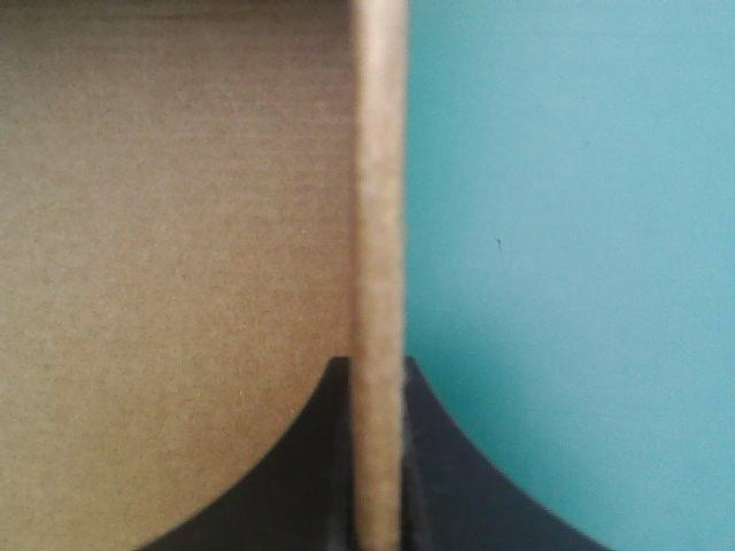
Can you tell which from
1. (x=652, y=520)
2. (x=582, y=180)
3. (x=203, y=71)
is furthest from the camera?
(x=582, y=180)

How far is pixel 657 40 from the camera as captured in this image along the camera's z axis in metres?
0.385

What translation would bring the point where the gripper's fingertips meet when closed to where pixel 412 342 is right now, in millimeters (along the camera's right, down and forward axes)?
(28, 28, 240)

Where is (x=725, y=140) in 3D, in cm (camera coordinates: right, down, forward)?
(22.0, -6.7, 35.2)

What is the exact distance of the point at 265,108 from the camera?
0.153m

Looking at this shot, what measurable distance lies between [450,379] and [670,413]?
0.392 feet

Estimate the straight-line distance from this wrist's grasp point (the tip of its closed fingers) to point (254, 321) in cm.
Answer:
5.0

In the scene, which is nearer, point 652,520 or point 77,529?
point 77,529

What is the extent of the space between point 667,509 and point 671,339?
9.0cm

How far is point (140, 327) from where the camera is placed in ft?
0.518

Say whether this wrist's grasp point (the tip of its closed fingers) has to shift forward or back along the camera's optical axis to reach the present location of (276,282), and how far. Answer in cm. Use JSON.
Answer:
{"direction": "forward", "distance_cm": 3.5}

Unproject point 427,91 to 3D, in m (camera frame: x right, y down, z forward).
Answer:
(0.045, -0.117, 0.421)

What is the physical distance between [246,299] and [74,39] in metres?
0.082

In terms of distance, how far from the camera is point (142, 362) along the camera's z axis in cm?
15.9

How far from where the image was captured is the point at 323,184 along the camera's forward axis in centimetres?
15.4

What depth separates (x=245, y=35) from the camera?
0.151 meters

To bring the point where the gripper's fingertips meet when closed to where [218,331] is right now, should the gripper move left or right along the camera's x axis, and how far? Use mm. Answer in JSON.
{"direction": "left", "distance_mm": 42}

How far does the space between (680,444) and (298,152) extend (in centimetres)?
27.3

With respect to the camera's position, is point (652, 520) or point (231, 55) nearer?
point (231, 55)

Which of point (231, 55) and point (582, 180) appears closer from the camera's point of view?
point (231, 55)

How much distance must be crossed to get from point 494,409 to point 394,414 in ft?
0.924

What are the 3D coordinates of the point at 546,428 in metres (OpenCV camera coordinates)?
(0.102, 0.102, 0.325)

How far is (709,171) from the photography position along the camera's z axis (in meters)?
0.348

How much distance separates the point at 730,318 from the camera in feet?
1.046

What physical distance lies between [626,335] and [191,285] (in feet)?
0.873

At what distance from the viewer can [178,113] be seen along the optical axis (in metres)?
0.152

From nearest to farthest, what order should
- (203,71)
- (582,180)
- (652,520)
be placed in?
(203,71) → (652,520) → (582,180)
